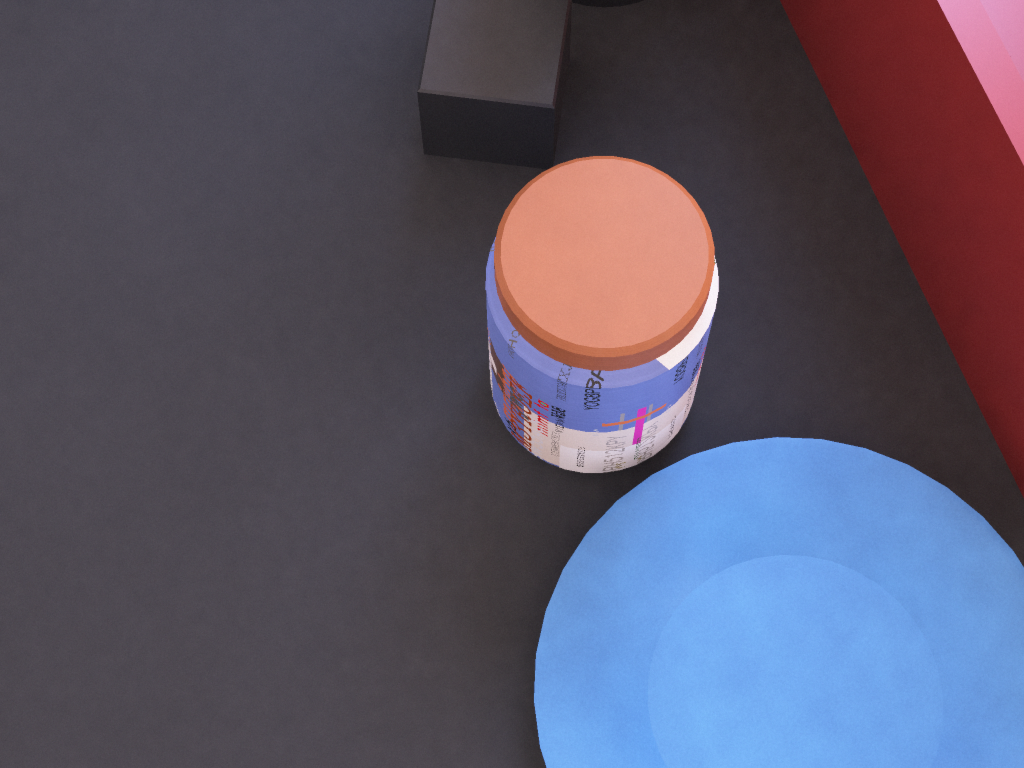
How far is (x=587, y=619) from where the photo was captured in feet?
1.99

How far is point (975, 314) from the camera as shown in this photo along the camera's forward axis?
0.62 m

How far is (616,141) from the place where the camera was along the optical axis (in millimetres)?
682

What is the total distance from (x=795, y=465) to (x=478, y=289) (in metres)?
0.13

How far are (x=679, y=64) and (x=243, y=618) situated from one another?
0.844ft

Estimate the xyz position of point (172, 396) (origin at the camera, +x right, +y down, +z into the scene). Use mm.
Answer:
(-117, 4, 648)

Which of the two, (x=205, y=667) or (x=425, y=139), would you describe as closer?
(x=205, y=667)

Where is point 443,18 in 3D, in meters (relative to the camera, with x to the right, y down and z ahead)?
(-0.024, -0.126, 0.646)

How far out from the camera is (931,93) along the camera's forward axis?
591mm

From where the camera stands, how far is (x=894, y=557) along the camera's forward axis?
61.7cm

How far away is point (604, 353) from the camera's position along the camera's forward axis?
53.8 cm

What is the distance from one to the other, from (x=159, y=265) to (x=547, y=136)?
145 mm

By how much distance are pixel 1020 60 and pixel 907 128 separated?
0.09m

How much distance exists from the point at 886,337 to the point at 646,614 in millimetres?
133

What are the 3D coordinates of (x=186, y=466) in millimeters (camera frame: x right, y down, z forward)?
(-111, 28, 639)

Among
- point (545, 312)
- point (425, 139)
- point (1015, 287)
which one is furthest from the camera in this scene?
point (425, 139)

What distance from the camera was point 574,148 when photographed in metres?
0.68

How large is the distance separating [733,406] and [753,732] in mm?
113

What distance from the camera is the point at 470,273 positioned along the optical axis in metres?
0.66

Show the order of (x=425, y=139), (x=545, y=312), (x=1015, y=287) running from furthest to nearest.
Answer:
(x=425, y=139) > (x=1015, y=287) > (x=545, y=312)

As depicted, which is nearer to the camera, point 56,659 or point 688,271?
point 688,271

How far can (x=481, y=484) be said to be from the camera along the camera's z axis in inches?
25.03
